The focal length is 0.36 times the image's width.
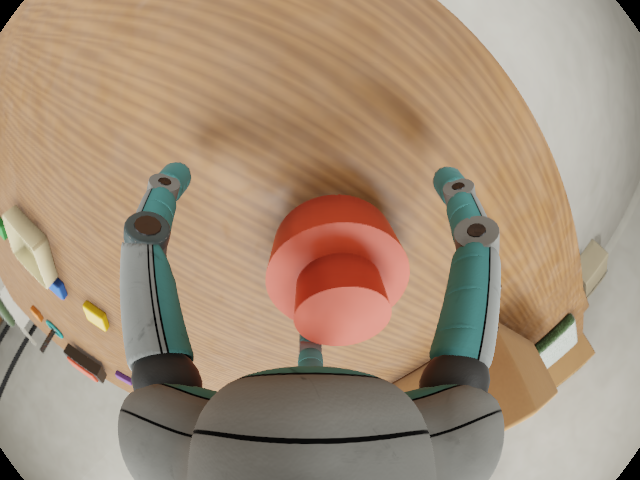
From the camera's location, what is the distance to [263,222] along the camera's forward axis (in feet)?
0.679

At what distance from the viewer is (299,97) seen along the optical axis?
0.489 feet

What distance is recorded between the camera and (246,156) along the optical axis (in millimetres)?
173

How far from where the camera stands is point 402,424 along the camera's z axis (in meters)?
0.023

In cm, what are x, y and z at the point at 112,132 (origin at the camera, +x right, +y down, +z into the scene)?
(-20.6, -10.7, 14.3)

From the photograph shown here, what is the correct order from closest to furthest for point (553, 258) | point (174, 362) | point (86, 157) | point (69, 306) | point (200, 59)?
point (174, 362) < point (200, 59) < point (86, 157) < point (553, 258) < point (69, 306)

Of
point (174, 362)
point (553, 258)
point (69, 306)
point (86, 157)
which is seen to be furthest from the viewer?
point (69, 306)

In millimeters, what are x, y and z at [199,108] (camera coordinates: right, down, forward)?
(-97, -106, 147)

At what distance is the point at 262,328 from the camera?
0.296m

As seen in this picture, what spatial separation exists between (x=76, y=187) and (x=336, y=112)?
322mm

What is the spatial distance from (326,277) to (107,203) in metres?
0.263

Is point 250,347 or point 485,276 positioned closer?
point 485,276

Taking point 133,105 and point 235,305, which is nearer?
point 133,105

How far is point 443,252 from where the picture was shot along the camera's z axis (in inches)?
9.14

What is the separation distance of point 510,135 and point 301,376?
0.263m

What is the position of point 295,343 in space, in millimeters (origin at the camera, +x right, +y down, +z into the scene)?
(-37, 155, 318)

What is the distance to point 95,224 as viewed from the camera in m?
0.197

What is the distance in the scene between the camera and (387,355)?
1.157 ft

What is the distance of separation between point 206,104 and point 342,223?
0.144 metres

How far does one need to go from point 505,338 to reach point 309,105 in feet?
1.452

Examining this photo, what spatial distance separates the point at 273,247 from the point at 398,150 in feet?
0.428

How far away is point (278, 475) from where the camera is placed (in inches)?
0.61

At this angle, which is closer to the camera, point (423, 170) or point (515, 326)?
point (423, 170)
